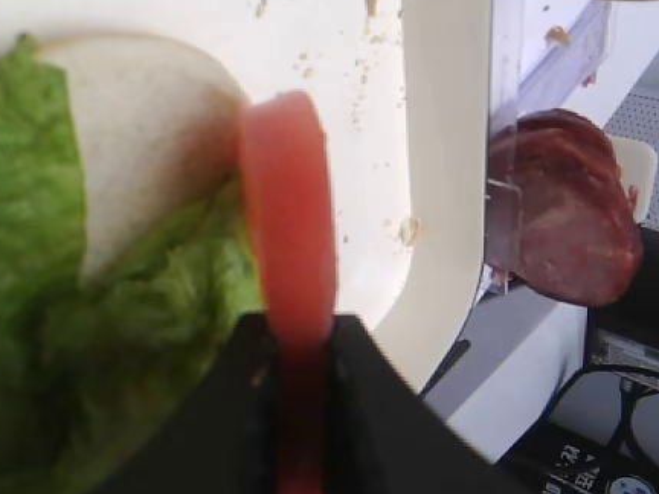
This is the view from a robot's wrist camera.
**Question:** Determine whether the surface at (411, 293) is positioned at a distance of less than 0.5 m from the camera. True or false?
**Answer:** True

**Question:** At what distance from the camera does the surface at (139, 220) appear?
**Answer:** About 0.132 m

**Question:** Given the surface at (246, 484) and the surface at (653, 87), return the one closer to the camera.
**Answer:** The surface at (246, 484)

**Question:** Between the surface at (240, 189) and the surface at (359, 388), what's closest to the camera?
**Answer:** The surface at (359, 388)

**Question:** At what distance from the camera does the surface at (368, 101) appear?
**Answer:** About 0.216 m

